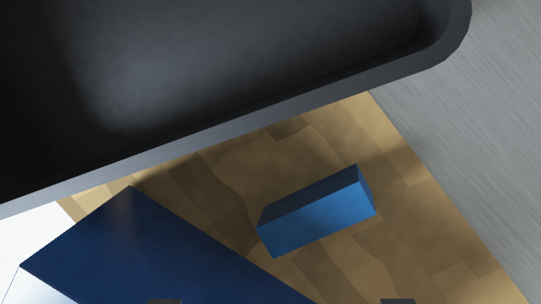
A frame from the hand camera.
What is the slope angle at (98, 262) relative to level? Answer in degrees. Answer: Approximately 90°
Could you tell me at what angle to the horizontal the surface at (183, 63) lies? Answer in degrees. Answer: Approximately 0°
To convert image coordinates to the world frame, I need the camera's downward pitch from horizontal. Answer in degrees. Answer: Approximately 72°
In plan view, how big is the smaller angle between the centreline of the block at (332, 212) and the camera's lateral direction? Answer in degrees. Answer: Approximately 30°
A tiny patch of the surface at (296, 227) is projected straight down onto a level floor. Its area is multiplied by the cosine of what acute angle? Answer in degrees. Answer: Approximately 0°
